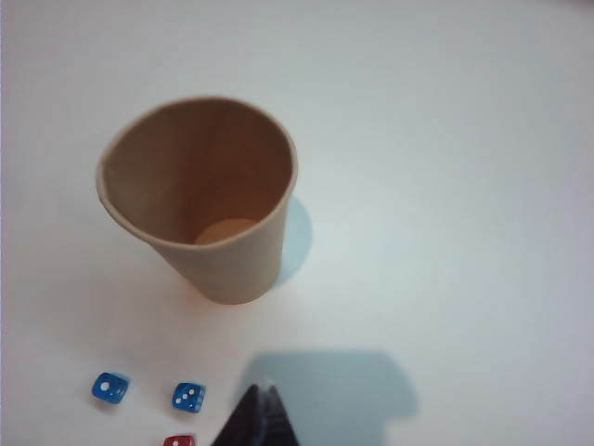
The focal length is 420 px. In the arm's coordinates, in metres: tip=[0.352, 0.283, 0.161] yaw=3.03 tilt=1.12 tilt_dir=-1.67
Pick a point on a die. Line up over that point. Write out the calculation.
Die: pixel (188, 395)
Spot straight below the gripper: (290, 441)
Gap right in the image ≈ -0.048 m
Gap up in the image ≈ 0.018 m
Image right, in the arm's axes = (cos(yaw), sin(yaw)) = (cos(3.03), sin(3.03)) = (-0.994, 0.111)
Image up, in the arm's axes = (-sin(yaw), cos(yaw)) = (-0.111, -0.994)
Move = gap right × image right + gap up × image up = -0.048 × (-0.994, 0.111) + 0.018 × (-0.111, -0.994) = (0.046, -0.023) m
Goal = tip + move = (0.352, 0.283) + (0.046, -0.023) = (0.398, 0.260) m
Length of the move = √(0.046² + (-0.023)²) = 0.051 m
Lined up to begin with (within 0.02 m)? 0.051 ≥ 0.02, so no
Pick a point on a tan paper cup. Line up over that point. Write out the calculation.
Tan paper cup: pixel (197, 177)
Spot straight below the gripper: (290, 441)
Gap right in the image ≈ -0.049 m
Gap up in the image ≈ 0.114 m
Image right, in the arm's axes = (cos(yaw), sin(yaw)) = (cos(3.03), sin(3.03)) = (-0.994, 0.111)
Image up, in the arm's axes = (-sin(yaw), cos(yaw)) = (-0.111, -0.994)
Move = gap right × image right + gap up × image up = -0.049 × (-0.994, 0.111) + 0.114 × (-0.111, -0.994) = (0.036, -0.119) m
Goal = tip + move = (0.352, 0.283) + (0.036, -0.119) = (0.388, 0.164) m
Length of the move = √(0.036² + (-0.119)²) = 0.124 m
Lined up to begin with (within 0.02 m)? 0.124 ≥ 0.02, so no
